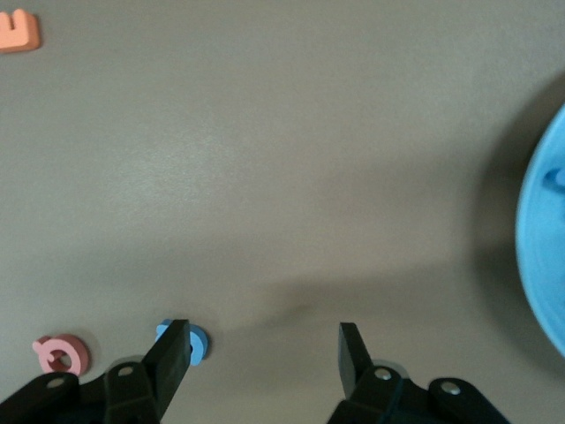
> Whether the blue plate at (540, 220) is to the gripper's right. Answer yes or no.
Yes
> How far ahead of the fingertips is the blue plate, measured along the gripper's pointing direction? Answer in mm. Leave out the unit.
17
